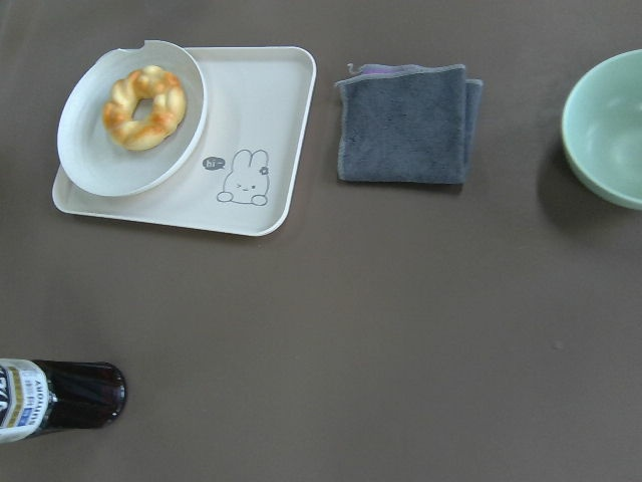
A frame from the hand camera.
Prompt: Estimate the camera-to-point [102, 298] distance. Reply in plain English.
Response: From the viewpoint of this photo, point [102, 298] is 510 mm away.

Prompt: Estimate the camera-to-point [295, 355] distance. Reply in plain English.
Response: From the viewpoint of this photo, point [295, 355] is 434 mm away.

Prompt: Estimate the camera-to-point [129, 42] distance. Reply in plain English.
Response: From the viewpoint of this photo, point [129, 42] is 605 mm away.

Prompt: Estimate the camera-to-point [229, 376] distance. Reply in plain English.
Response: From the viewpoint of this photo, point [229, 376] is 446 mm away.

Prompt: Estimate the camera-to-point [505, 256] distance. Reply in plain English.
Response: From the viewpoint of this photo, point [505, 256] is 407 mm away.

